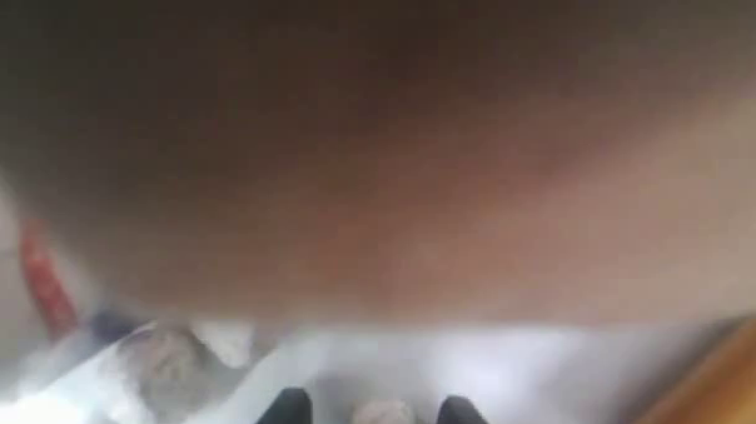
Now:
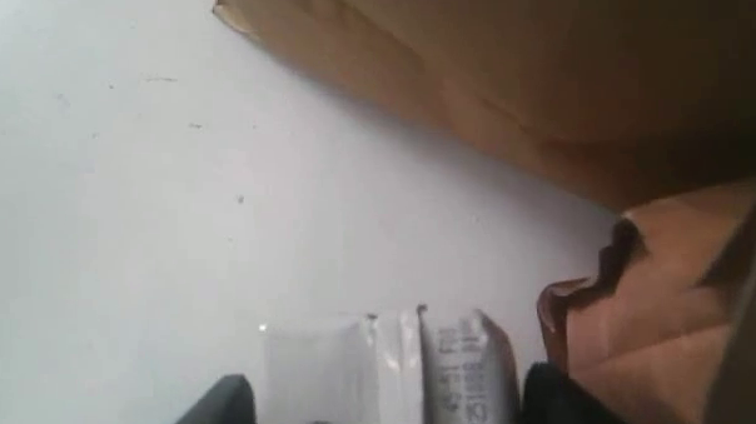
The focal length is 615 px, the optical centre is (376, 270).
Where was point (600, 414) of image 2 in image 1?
on the gripper
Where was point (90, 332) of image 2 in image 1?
out of view
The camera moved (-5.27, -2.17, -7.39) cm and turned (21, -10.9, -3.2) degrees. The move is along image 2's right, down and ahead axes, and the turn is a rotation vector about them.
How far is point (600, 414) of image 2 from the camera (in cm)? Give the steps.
Match in image 1: it moves with the camera, so can't triangulate
Depth ≈ 9.8 cm
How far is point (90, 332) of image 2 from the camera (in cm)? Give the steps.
Match in image 1: out of view, so can't triangulate
Depth ≈ 21.7 cm
